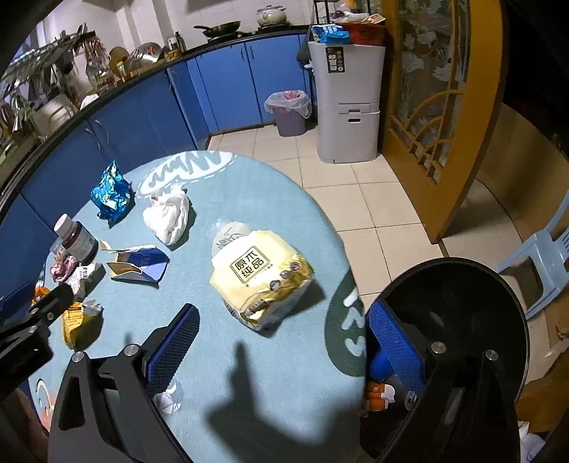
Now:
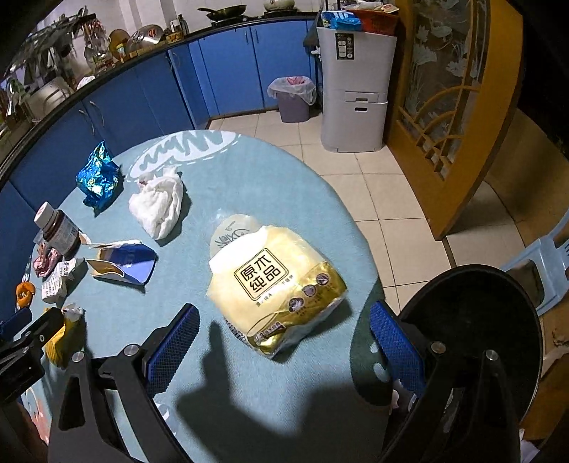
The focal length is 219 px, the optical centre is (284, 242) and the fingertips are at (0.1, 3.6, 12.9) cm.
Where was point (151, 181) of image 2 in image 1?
[161, 197]
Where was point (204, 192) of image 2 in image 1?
[206, 205]
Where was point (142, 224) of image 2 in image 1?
[155, 233]
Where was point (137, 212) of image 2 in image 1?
[150, 223]
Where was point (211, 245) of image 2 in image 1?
[213, 247]
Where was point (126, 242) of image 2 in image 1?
[142, 246]
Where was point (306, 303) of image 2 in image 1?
[283, 284]
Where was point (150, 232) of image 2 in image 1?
[163, 239]
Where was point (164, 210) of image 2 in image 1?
[174, 221]
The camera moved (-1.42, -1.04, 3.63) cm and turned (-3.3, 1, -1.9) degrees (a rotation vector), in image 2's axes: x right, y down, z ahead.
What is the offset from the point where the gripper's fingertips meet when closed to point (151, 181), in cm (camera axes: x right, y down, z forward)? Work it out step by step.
Match in image 1: (161, 197)
Lens distortion: too large to triangulate
Depth ≈ 17.4 cm
Right of the camera ≈ -12.6 cm
Down from the camera ≈ -5.8 cm
From the fingertips = (right, down, depth) - fingertips = (-12.6, -5.8, 17.4) - (0.1, 3.6, 12.9) = (-12.7, -9.4, 4.5) cm
Would closing now pinch that exact spot? no
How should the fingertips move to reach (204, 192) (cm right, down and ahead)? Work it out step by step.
Match in image 1: (206, 205)
Lens distortion: small
Without the rotation = (206, 205) rotated by (3.3, -1, 1.9) degrees = (202, 189)
Parallax in y = 189 - 192 = -3 px, too small to triangulate
Depth ≈ 19.3 cm
Right of the camera ≈ -7.5 cm
Down from the camera ≈ -4.7 cm
From the fingertips = (right, down, depth) - fingertips = (-7.5, -4.7, 19.3) - (0.1, 3.6, 12.9) = (-7.6, -8.3, 6.4) cm
Would closing now pinch that exact spot? no
